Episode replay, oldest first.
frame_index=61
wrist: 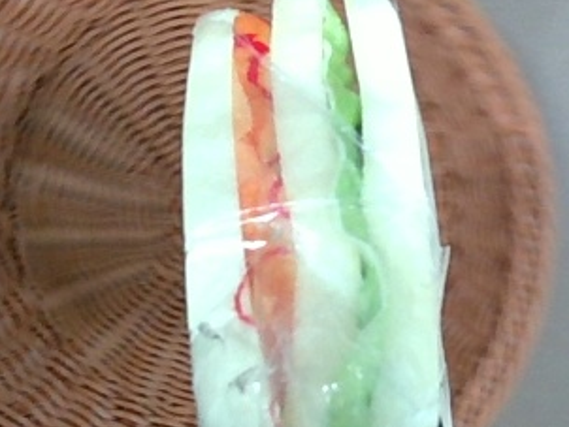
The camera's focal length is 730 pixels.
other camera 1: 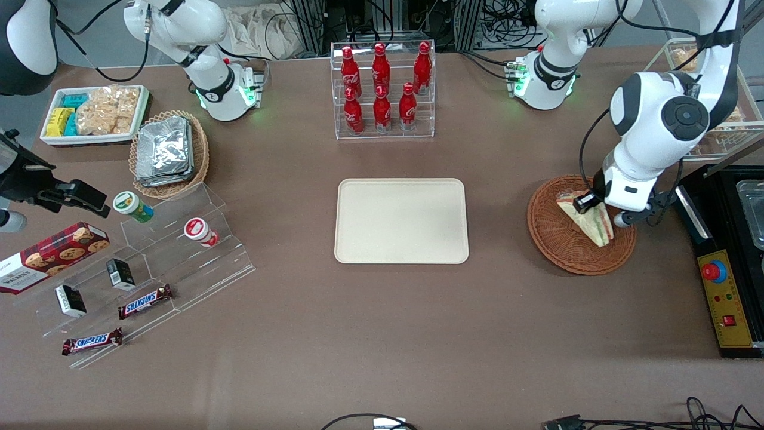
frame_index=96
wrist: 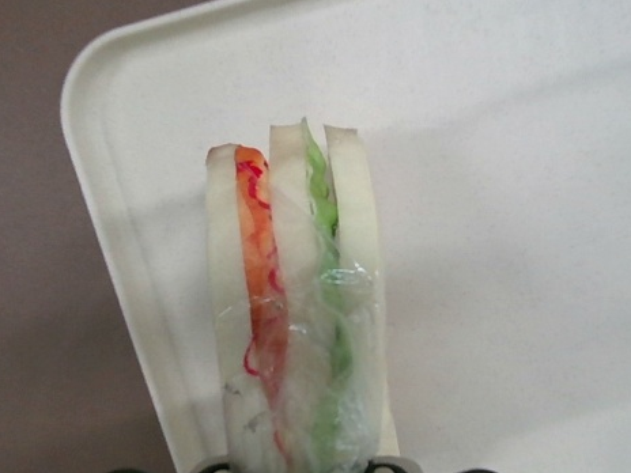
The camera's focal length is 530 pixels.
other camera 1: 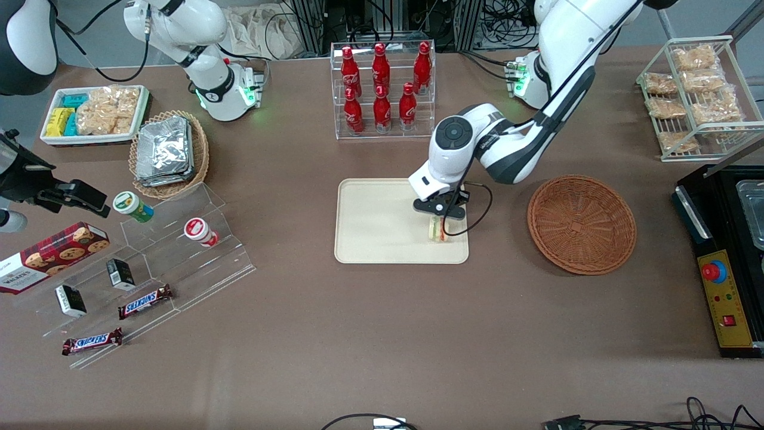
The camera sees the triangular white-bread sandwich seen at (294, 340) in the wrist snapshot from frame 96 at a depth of 0.11 m.
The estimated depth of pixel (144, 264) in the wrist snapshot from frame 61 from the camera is 0.37 m.
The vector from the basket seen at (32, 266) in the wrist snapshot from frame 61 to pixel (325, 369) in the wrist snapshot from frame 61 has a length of 0.30 m.
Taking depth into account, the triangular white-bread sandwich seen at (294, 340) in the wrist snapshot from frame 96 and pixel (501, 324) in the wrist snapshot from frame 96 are 0.14 m apart.
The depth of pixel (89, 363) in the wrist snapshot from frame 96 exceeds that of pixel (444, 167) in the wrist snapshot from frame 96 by 0.03 m.
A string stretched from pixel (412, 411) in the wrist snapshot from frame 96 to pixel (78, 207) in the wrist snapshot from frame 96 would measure 0.17 m.
